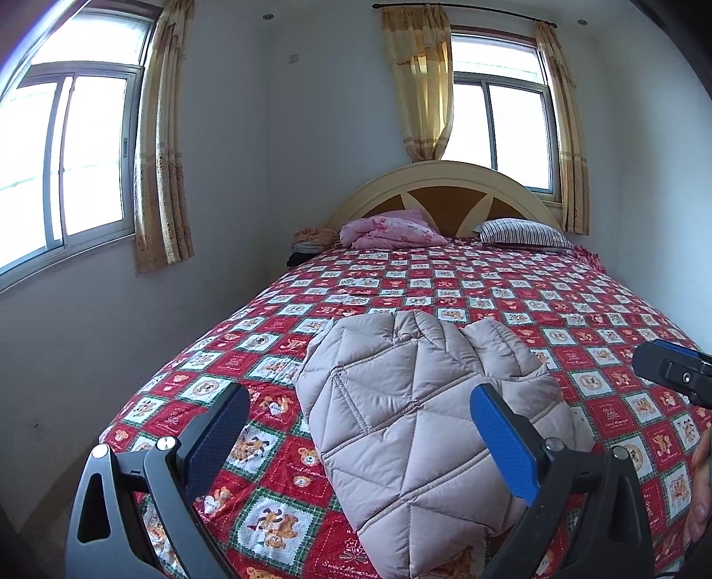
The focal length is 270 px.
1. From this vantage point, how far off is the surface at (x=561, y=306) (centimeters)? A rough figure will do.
Roughly 60 centimeters from the viewpoint.
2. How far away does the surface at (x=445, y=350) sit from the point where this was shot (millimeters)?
253 millimeters or so.
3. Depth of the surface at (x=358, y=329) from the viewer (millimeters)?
289 millimeters from the camera.
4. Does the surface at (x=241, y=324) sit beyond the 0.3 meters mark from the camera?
Yes.
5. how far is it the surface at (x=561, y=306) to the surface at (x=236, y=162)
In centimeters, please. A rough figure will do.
Somewhere around 177 centimeters.
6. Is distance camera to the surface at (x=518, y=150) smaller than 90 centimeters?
No.
